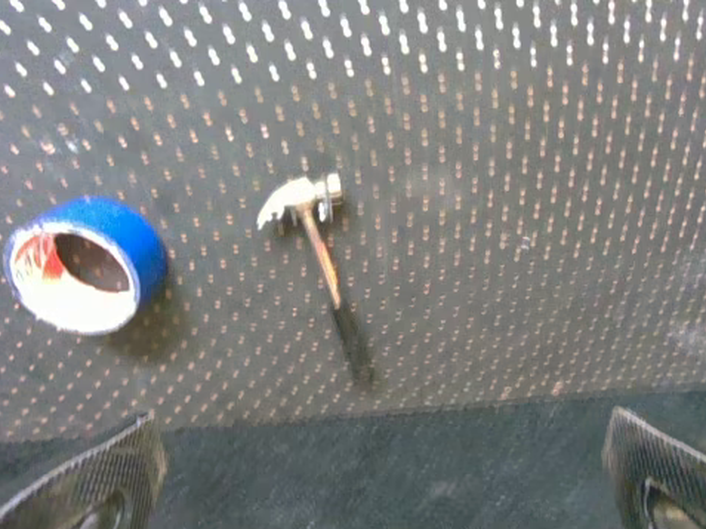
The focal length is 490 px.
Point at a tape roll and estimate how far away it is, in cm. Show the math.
Position in the image: (83, 257)
Endpoints: (34, 313), (135, 212)
Apparent size = √((135 - 34)² + (313 - 212)²) = 143 px
Actual size ≈ 10.4 cm
Distance from the camera = focal length · actual size / apparent size = 490 · 10.4 / 143 = 35.6 cm
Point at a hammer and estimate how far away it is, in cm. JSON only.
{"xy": [304, 197], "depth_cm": 35.7}
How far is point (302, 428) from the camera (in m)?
0.476
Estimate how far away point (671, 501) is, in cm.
7.8
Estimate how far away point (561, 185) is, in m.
0.374
